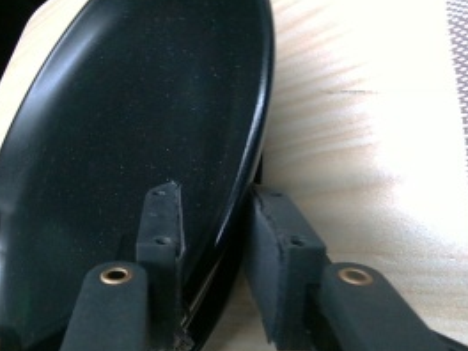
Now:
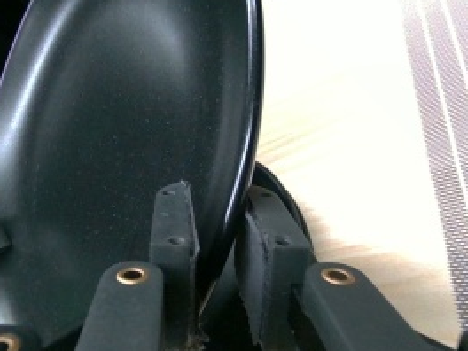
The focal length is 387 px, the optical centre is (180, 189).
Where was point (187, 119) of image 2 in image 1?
moved
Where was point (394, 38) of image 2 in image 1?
out of view
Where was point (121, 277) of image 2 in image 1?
on the gripper
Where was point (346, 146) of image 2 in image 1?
[329, 7]
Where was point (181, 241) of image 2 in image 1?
moved
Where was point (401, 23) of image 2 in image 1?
out of view
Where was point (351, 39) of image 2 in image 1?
out of view
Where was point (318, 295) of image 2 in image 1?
on the gripper
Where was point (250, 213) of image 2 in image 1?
on the gripper
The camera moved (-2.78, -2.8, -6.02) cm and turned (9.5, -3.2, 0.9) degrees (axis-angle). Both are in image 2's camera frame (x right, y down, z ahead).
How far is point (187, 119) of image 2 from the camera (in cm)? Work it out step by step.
In image 1: it moved, so can't triangulate
Depth by eye: about 14.1 cm
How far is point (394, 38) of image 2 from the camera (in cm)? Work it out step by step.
In image 1: out of view, so can't triangulate
Depth by eye: about 26.4 cm
